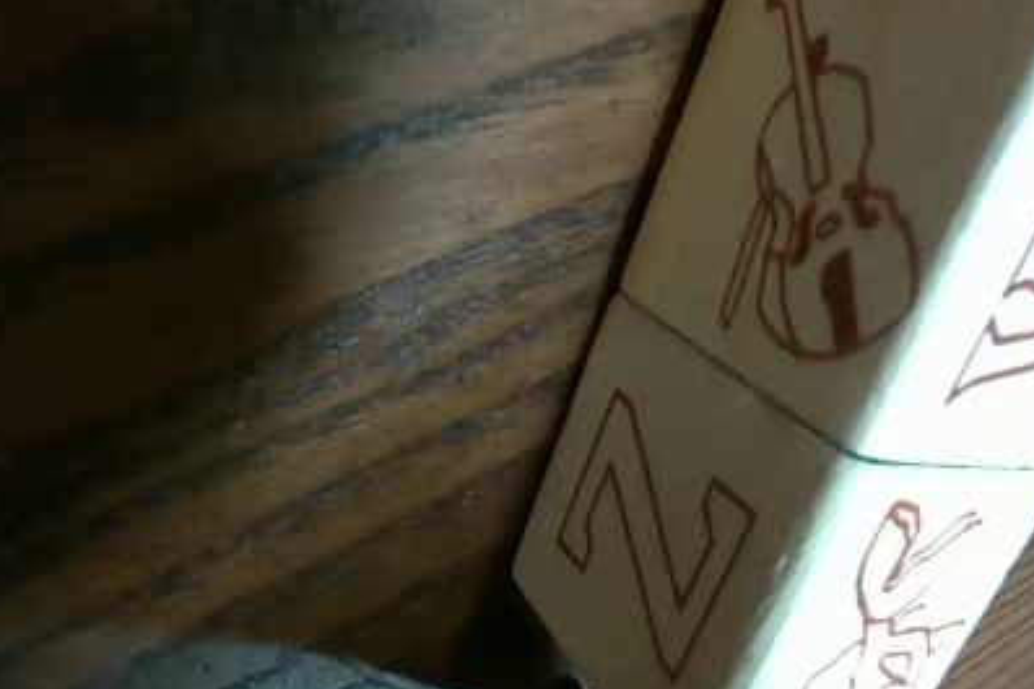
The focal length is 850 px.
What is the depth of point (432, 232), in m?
0.061
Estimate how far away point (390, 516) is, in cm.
7.2
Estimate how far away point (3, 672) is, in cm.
6.1
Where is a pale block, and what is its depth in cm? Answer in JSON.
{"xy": [759, 575], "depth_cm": 5.8}
